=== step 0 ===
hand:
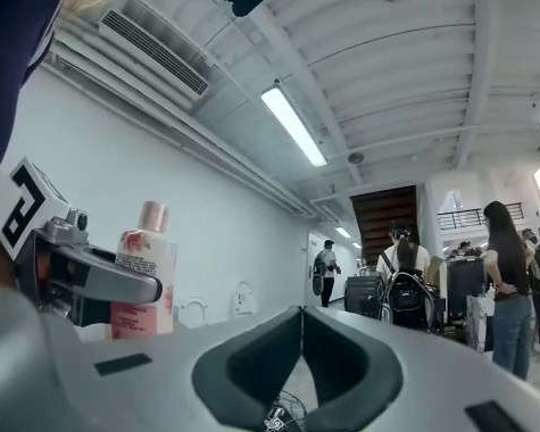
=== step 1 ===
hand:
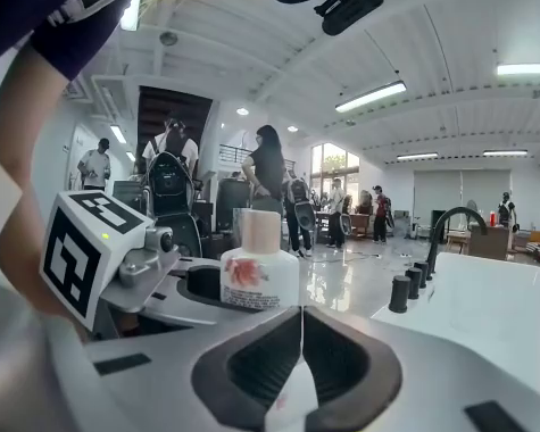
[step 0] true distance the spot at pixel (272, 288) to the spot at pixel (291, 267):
0.76 meters
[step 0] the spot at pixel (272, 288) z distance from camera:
3.05 meters
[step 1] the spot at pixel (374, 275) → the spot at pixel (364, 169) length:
3.71 meters
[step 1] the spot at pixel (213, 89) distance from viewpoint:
2.47 meters
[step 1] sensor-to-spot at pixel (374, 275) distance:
2.02 meters
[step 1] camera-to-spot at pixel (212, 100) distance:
3.14 meters
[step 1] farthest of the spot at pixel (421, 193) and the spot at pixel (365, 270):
the spot at pixel (421, 193)
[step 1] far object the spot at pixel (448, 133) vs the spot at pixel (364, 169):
the spot at pixel (364, 169)
